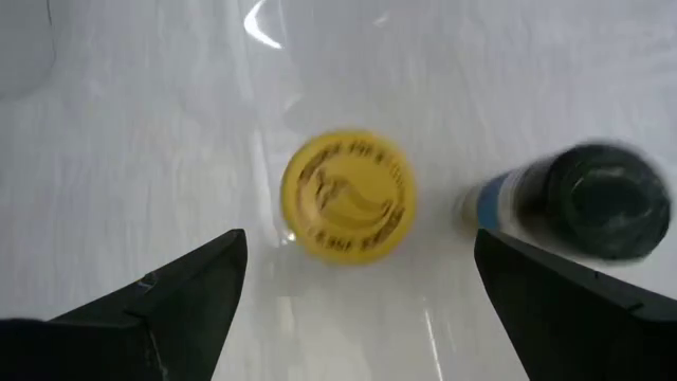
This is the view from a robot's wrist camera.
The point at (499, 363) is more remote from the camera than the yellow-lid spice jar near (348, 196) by 9.7 centimeters.
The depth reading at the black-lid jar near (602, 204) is 12.0 centimeters.
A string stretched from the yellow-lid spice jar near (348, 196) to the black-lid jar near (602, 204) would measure 9.0 centimeters.
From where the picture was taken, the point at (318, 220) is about 11.7 centimeters away.
